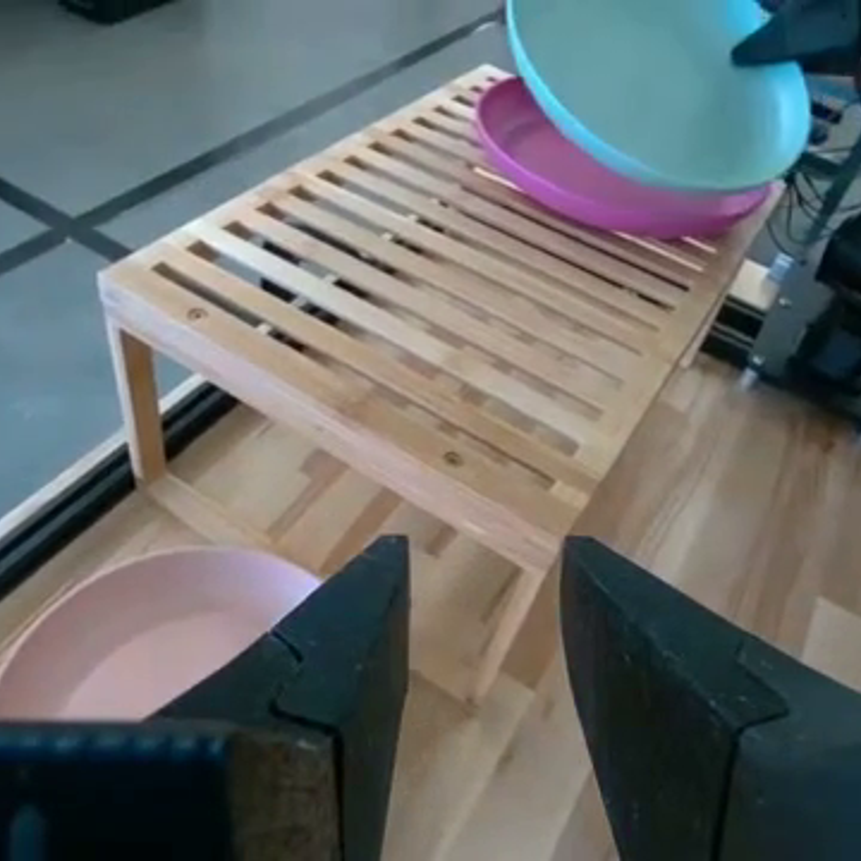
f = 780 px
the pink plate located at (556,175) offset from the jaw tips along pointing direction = 41.1 cm
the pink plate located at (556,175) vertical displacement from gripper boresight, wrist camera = up by 4.4 cm
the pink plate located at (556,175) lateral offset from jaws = right by 6.9 cm
